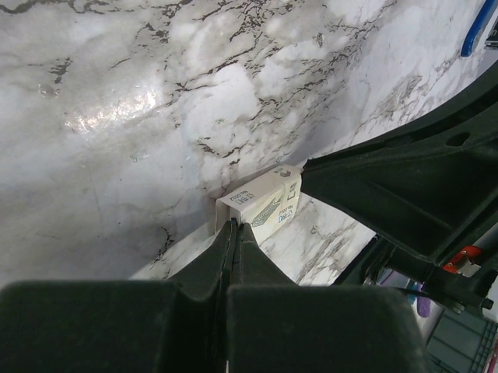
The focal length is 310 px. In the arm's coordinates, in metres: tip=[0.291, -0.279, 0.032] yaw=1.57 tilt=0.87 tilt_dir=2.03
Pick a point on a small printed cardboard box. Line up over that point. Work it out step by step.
Small printed cardboard box: at (265, 202)
Spot straight below the gripper: (215, 215)
Error right in the picture: about 0.017 m
Error up in the picture: about 0.008 m
Picture right, in the arm's axes = (cos(yaw), sin(yaw)) = (cos(1.57), sin(1.57)) = (0.001, 1.000)
Picture up, in the arm's axes = (-sin(yaw), cos(yaw)) = (-1.000, 0.001)
Move = error right * picture right + error up * picture up = 0.017 * (0.001, 1.000) + 0.008 * (-1.000, 0.001) = (-0.008, 0.017) m
New position = tip + move = (0.291, -0.279) + (-0.008, 0.017) = (0.283, -0.262) m
Distance to move = sqrt((-0.008)^2 + 0.017^2) = 0.019 m
Lined up to begin with (within 0.02 m)? 0.019 < 0.02, so yes
